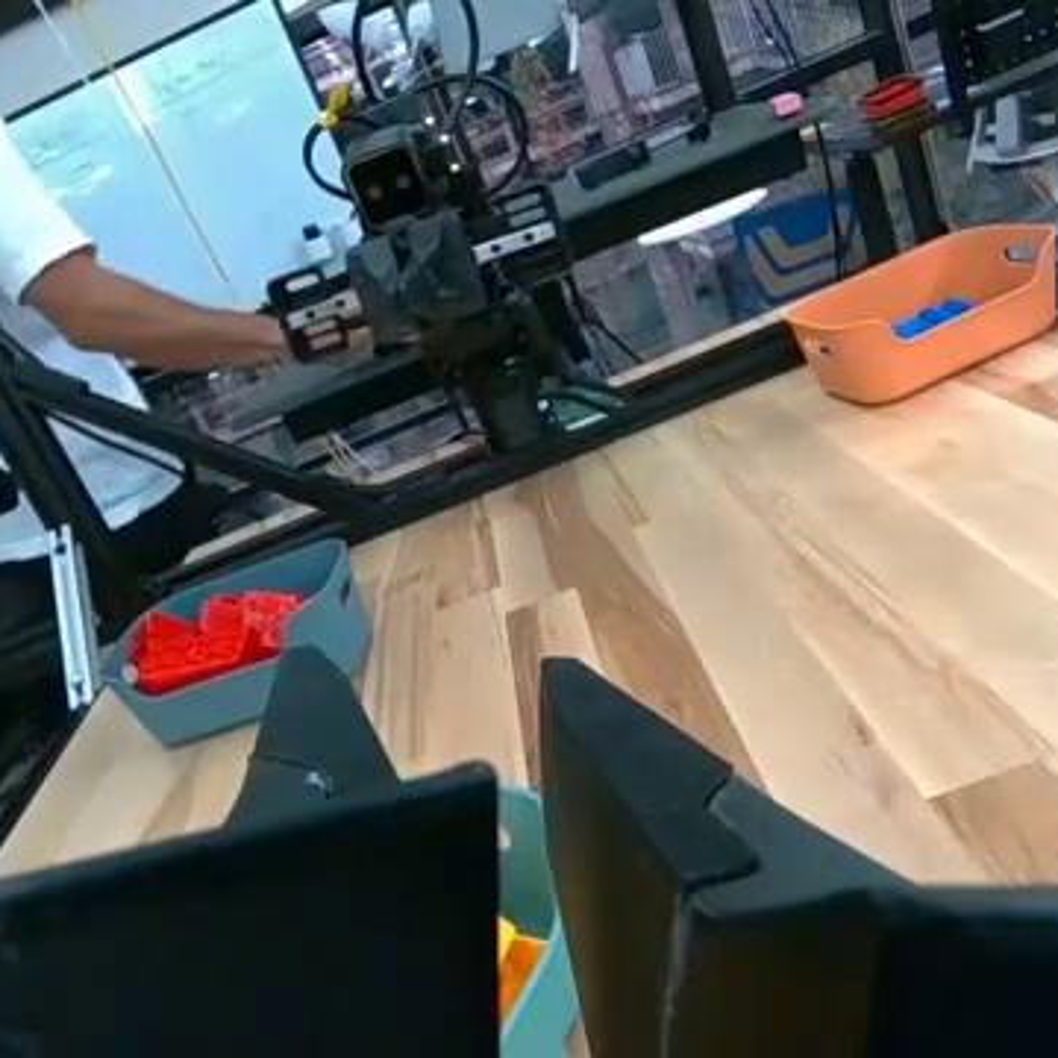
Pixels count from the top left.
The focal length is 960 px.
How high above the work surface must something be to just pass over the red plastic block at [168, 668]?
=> about 1.9 inches
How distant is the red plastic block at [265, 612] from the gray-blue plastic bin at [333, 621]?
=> about 1.9 inches
